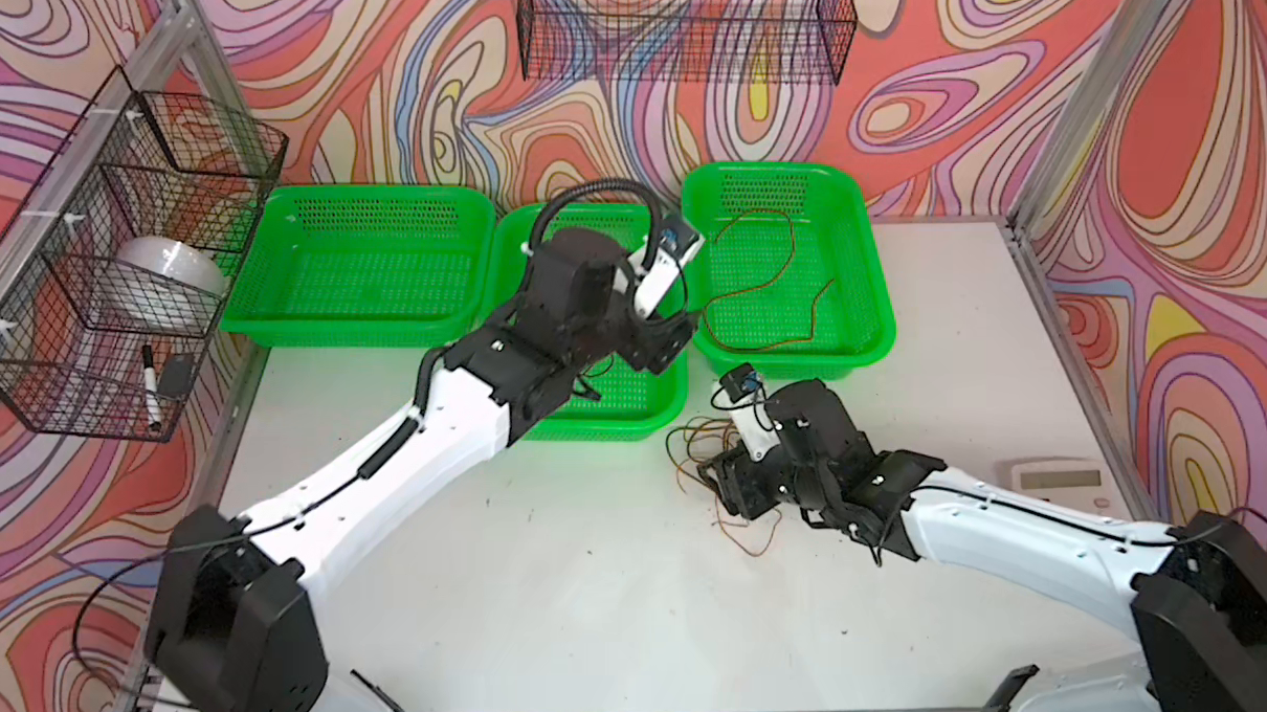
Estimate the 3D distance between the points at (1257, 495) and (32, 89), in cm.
130.6
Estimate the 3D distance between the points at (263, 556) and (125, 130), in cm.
59.0
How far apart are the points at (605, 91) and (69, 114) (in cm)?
63.9
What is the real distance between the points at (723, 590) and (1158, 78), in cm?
85.5
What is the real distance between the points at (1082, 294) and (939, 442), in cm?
35.7
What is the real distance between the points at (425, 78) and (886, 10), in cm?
63.5
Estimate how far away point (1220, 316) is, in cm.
86.8
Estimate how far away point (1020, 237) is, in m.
1.294
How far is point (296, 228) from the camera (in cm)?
117.0
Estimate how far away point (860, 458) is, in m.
0.683
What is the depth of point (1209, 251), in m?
0.885
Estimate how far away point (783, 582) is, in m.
0.892
